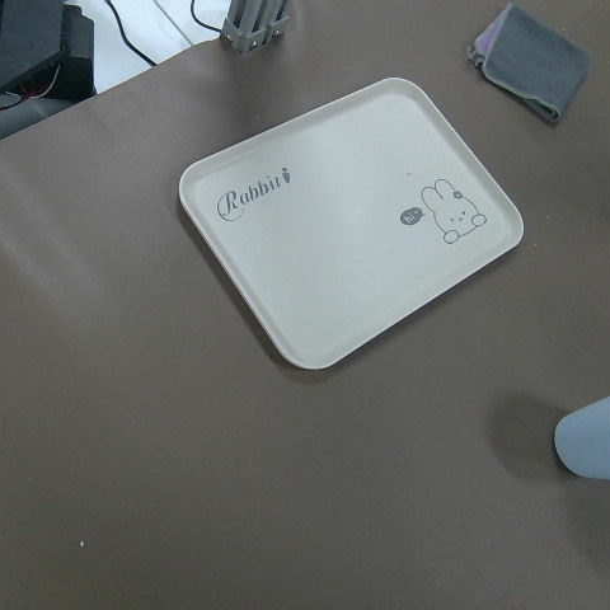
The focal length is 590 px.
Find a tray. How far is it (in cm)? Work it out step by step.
Pixel: (346, 215)
Edges: (293, 120), (415, 309)
Size in pixels = √((415 - 293)² + (309 - 120)²) = 225 px
True size ≈ 22.2 cm
Depth = focal length × true size / size in pixels = 590 × 22.2 / 225 = 58.2 cm
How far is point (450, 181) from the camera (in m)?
0.61
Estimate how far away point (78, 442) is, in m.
0.45
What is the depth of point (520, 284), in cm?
58.4
